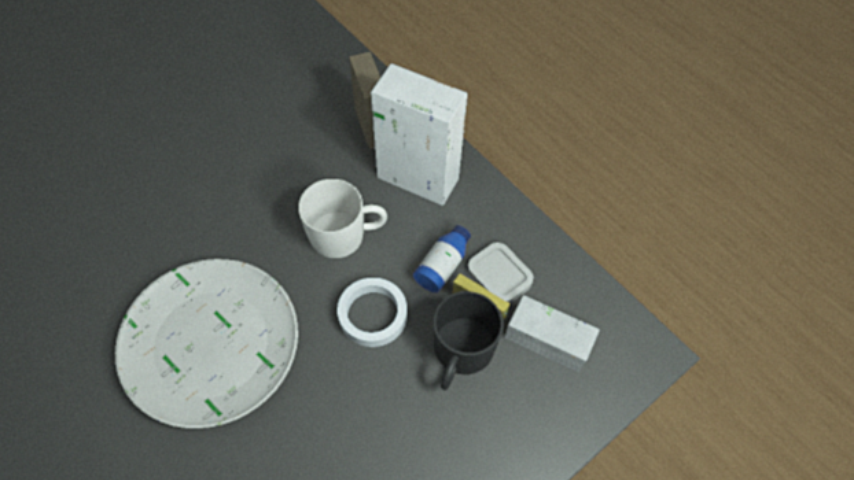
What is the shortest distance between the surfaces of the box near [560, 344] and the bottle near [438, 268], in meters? 0.110
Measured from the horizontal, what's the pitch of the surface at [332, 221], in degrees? 1
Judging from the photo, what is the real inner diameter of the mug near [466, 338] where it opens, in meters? 0.087
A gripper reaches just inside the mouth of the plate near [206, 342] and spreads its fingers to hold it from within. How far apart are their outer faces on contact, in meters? 0.250
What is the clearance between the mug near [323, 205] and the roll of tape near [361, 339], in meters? 0.057
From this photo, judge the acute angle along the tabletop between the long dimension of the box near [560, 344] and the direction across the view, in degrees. 27
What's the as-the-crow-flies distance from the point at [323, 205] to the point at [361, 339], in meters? 0.232
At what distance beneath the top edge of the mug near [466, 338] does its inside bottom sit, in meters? 0.084
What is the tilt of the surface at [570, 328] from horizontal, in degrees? 0
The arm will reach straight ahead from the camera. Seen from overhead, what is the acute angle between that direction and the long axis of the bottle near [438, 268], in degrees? 31
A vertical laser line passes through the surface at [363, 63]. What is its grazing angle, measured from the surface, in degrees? 90
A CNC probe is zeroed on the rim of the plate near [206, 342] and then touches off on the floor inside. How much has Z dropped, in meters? 0.018
